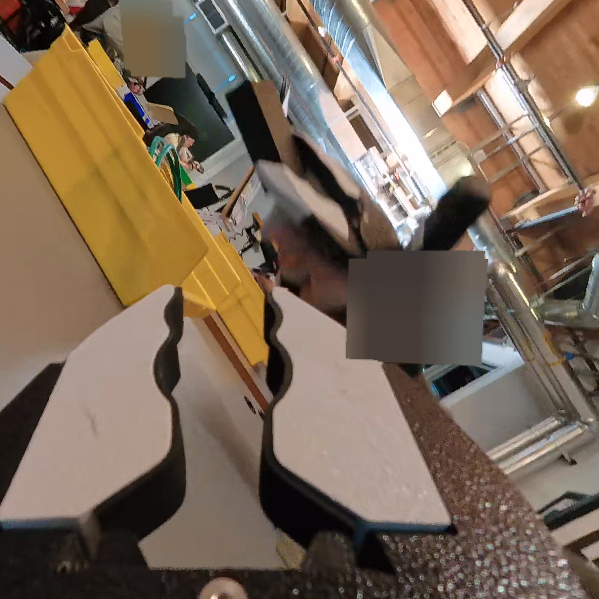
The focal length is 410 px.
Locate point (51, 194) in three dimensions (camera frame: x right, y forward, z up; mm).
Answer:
(-247, 371, 103)

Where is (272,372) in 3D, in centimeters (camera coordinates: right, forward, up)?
(-0.8, 10.3, -1.9)

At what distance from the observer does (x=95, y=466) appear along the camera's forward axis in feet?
0.204

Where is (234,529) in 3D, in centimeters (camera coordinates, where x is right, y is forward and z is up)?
(-5.5, 31.2, -18.7)

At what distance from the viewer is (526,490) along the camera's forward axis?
3.648 m

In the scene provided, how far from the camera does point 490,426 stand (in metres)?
4.177

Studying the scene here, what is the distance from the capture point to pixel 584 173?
12.358ft

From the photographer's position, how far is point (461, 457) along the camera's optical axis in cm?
7.6

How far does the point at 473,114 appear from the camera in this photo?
170.28 inches

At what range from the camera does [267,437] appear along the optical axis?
0.074 metres

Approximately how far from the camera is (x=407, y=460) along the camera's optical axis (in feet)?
0.243

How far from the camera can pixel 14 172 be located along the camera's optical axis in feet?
1.047
